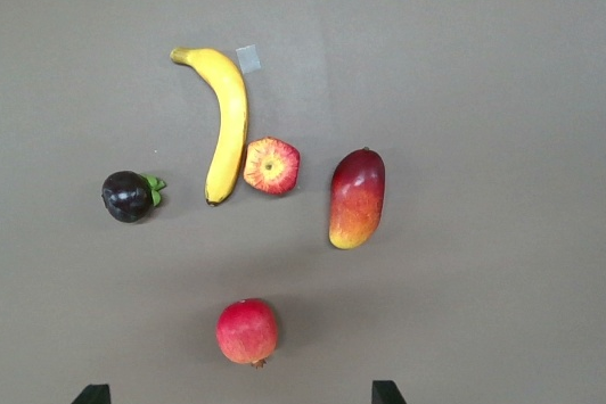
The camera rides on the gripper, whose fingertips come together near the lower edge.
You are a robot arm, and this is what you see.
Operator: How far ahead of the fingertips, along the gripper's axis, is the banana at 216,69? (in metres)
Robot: 0.364 metres.
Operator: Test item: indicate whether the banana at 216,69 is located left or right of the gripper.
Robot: Left.
